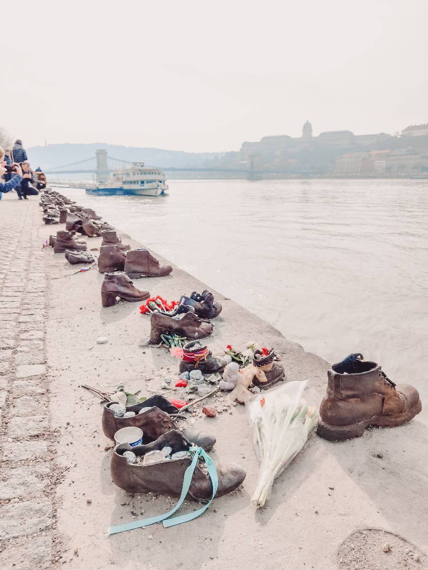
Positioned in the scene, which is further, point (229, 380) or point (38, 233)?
point (38, 233)

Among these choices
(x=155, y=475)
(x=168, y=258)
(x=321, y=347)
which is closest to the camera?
(x=155, y=475)

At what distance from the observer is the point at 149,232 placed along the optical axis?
789 inches

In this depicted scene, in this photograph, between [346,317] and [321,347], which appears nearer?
[321,347]

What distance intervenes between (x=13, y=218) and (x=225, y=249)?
29.0 ft

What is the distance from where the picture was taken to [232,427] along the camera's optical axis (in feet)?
9.78

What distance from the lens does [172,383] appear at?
361cm

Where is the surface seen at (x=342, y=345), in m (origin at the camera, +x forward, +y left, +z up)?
(5.62, -1.74, -0.82)

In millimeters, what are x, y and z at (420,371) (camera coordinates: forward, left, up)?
(4875, -2428, -1019)

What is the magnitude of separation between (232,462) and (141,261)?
210 inches

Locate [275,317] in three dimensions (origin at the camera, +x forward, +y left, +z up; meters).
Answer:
(6.80, -1.00, -0.54)

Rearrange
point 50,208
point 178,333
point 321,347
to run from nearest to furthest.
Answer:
point 178,333 < point 321,347 < point 50,208

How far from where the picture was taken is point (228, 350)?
4.10 m

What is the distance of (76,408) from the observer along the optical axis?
3.17 m

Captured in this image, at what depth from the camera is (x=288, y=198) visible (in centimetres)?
4441

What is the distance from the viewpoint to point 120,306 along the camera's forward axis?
19.1ft

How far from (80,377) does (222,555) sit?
2.15 m

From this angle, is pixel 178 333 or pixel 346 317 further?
pixel 346 317

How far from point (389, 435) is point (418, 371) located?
2343 millimetres

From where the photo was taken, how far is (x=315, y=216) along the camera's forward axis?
25.2 m

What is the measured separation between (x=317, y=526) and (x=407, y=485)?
0.67 m

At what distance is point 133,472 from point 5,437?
1.09m

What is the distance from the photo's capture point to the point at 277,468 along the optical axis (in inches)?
95.5
